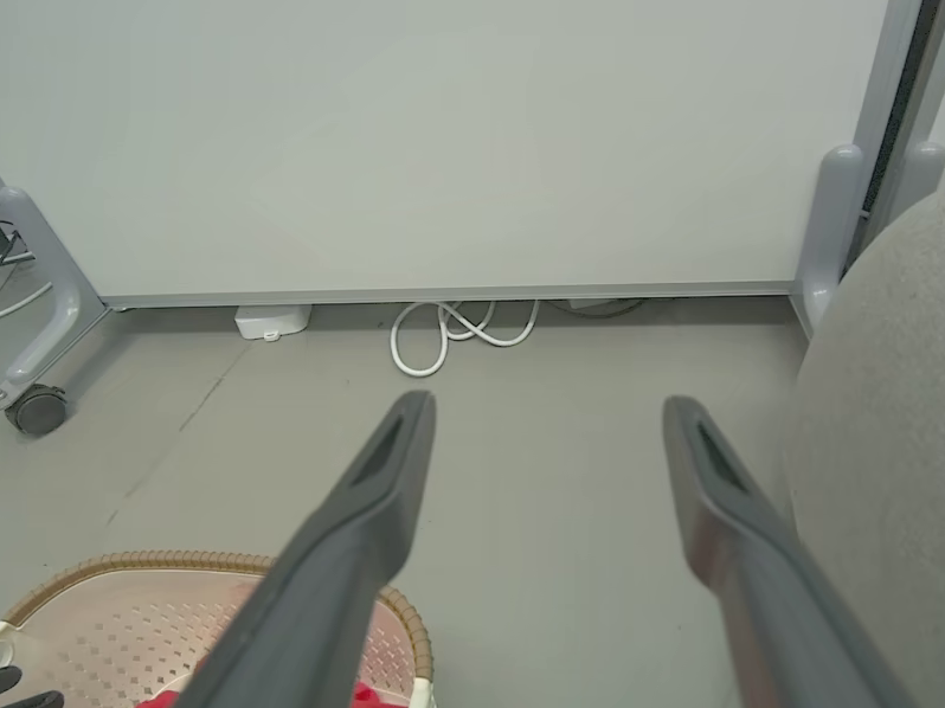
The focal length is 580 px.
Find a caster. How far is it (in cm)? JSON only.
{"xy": [39, 411], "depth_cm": 69.2}
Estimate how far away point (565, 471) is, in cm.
60.6
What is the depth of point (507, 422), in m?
0.662
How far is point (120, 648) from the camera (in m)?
0.418
